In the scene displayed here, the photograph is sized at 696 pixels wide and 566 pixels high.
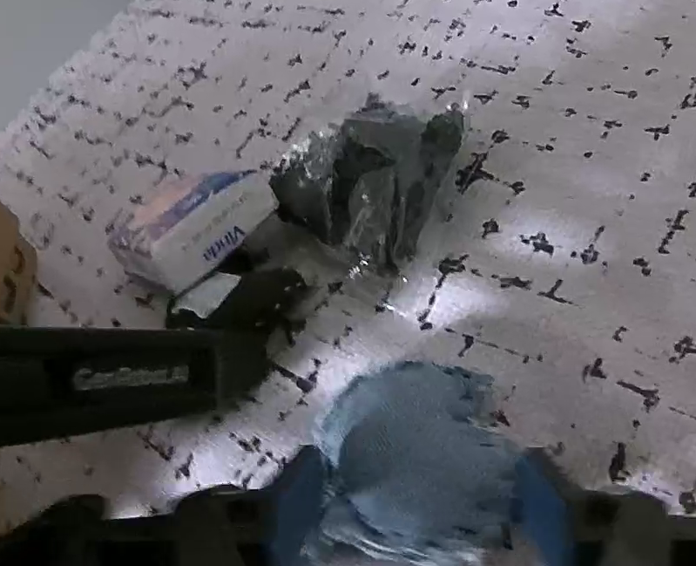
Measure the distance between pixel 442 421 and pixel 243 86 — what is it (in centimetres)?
25.0

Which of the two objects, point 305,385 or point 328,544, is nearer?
point 328,544

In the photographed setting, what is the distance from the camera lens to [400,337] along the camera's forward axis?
20.6cm

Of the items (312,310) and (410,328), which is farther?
(312,310)

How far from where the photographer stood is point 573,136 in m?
0.233

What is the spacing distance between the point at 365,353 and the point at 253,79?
0.197 m

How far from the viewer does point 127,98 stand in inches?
15.00

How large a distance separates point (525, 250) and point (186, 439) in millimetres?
130

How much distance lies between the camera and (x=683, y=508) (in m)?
0.131

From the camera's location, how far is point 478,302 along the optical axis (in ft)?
0.664

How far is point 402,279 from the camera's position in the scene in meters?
0.222

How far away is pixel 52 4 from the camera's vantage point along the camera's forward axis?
122.4 cm

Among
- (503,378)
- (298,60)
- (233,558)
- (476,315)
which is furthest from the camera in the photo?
(298,60)

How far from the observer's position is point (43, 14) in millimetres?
1219

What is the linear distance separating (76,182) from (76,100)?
0.305 feet

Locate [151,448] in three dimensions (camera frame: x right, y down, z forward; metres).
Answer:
(-0.070, 0.057, 0.216)

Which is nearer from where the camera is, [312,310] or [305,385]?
[305,385]

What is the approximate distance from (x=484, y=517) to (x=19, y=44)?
1.424m

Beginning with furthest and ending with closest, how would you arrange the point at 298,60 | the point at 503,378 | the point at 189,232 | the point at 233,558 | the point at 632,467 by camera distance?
the point at 298,60
the point at 189,232
the point at 503,378
the point at 632,467
the point at 233,558

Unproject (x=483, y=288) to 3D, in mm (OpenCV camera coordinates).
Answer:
(43, 2, 205)

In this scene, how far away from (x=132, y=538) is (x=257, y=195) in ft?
0.547

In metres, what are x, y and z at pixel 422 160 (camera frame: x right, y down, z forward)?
(0.025, -0.043, 0.224)

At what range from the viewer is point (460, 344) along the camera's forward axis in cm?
19.5
